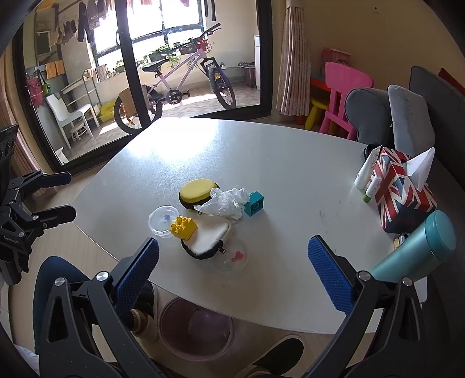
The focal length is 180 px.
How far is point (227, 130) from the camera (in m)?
0.546
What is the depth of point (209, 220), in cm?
28.3
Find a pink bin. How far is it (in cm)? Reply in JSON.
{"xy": [197, 333], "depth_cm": 48.1}
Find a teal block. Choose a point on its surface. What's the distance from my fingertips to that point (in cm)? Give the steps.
Where the fingertips would meet: pixel (234, 237), depth ≈ 12.9 cm
Teal block: pixel (254, 205), depth ≈ 30.6 cm
Ahead = object depth - fingertip depth = 30.6 - 12.9 = 17.7 cm
Right of the fingertips ≈ 3.6 cm
Down from the fingertips ≈ -0.8 cm
Total distance = sqrt(ahead^2 + right^2 + down^2) = sqrt(17.7^2 + 3.6^2 + (-0.8)^2) = 18.1 cm
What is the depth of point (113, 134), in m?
1.707
